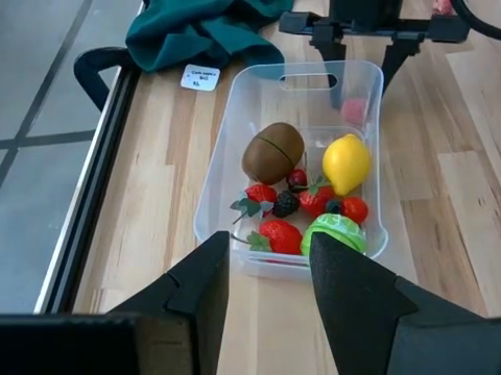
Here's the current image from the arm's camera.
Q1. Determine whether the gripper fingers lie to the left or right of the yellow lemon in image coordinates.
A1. left

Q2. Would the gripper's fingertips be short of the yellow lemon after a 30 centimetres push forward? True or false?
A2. False.

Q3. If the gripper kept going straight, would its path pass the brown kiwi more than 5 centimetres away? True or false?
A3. False.

